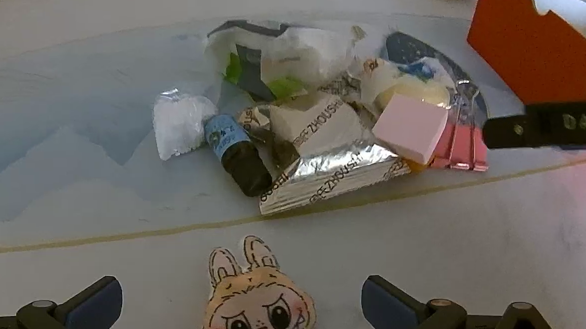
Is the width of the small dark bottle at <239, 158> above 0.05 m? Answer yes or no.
no
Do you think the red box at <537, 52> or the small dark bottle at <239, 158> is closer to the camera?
The closer one is the small dark bottle.
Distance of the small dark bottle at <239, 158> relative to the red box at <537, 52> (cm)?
Straight line: 33.3 cm.
